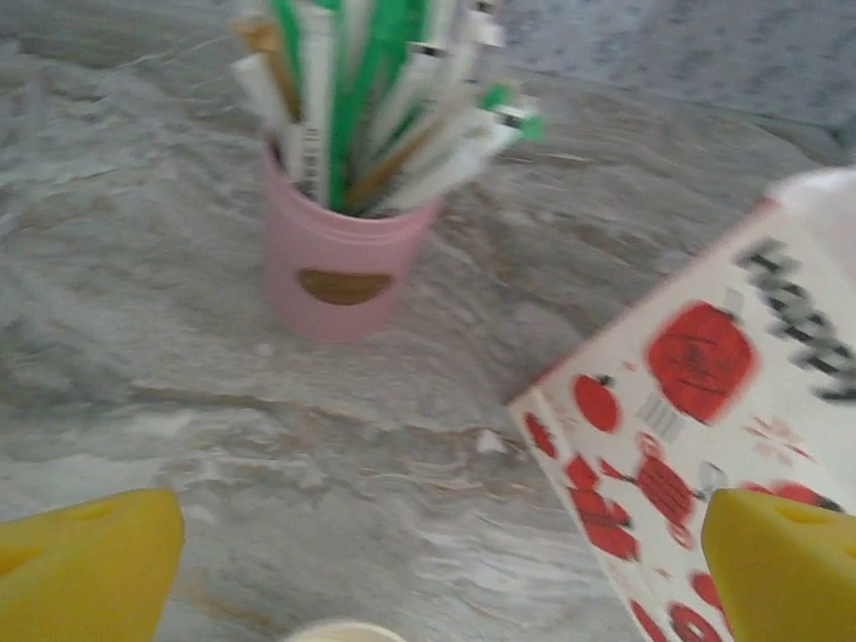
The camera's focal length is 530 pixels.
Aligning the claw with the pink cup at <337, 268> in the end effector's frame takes 5.9 cm left and 3.0 cm down.
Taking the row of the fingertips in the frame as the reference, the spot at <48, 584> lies below it.
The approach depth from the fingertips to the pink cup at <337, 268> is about 21.4 cm.
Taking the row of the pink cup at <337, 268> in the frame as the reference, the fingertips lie below it.
